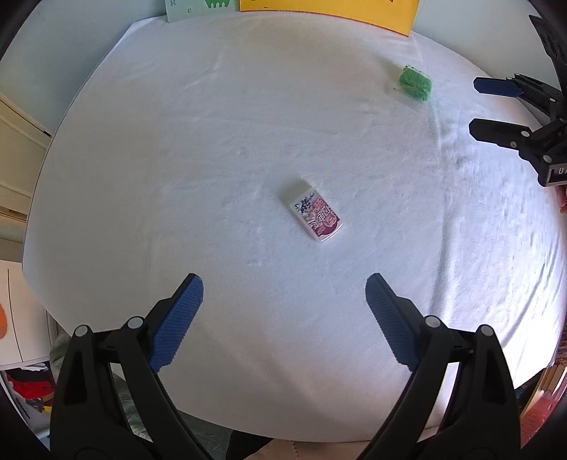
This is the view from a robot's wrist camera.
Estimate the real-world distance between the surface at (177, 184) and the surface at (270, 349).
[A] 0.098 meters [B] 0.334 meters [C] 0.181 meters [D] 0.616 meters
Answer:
[C]
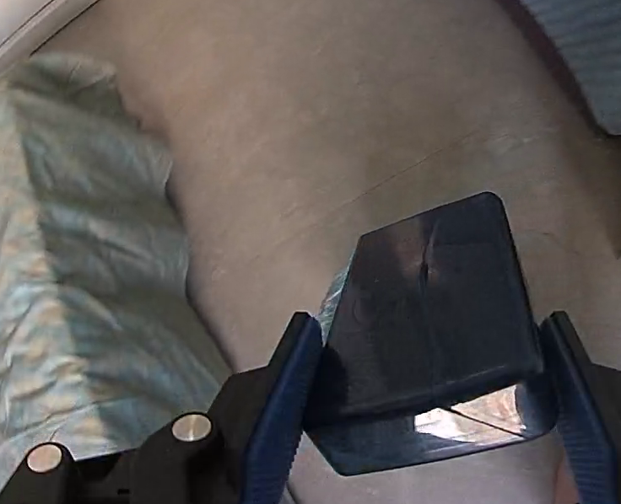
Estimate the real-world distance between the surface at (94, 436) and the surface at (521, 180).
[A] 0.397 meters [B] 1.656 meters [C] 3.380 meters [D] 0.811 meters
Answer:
[D]
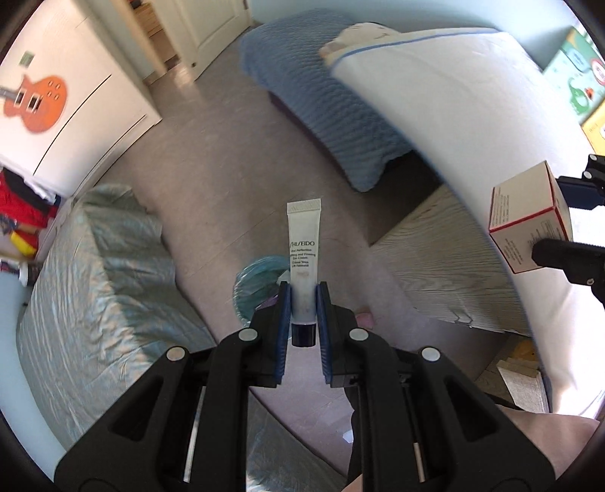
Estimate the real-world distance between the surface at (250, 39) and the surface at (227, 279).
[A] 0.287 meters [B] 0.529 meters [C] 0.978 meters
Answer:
[C]
